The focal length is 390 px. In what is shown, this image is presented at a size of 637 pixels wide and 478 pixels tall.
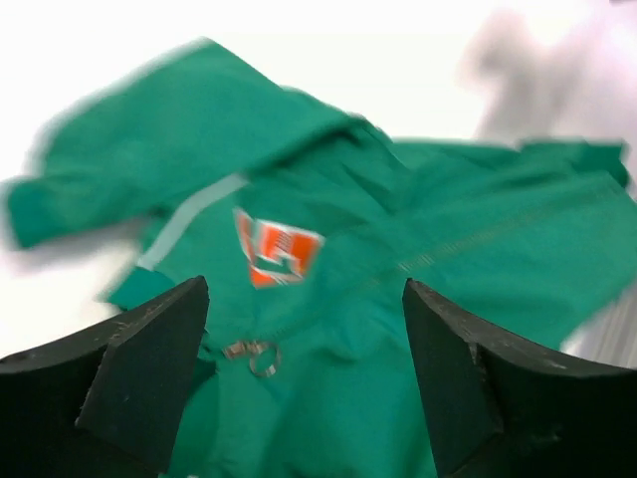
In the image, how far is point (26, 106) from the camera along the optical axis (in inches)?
12.95

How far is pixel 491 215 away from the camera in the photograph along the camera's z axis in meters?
0.36

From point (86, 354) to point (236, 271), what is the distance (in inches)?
9.37

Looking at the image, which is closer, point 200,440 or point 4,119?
point 200,440

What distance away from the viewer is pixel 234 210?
32.7cm

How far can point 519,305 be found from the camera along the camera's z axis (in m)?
0.34

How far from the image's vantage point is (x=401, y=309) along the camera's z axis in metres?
0.33

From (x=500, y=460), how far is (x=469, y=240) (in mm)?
293

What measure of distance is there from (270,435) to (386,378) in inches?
3.98

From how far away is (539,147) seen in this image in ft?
1.32

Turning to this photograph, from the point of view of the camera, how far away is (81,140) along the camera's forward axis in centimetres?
30.1

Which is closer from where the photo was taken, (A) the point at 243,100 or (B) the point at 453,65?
(A) the point at 243,100

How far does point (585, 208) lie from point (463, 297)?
0.16m

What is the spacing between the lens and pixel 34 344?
0.28m

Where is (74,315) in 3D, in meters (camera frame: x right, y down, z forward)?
(-0.187, 0.057, 0.291)

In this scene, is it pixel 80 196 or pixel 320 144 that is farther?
pixel 320 144

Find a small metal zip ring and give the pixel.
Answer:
[254, 354]

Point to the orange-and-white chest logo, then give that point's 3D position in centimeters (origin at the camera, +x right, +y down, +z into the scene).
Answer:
[277,248], at (-3.8, 0.7, 33.0)

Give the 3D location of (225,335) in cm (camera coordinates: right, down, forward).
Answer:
(-7.5, 7.3, 30.0)
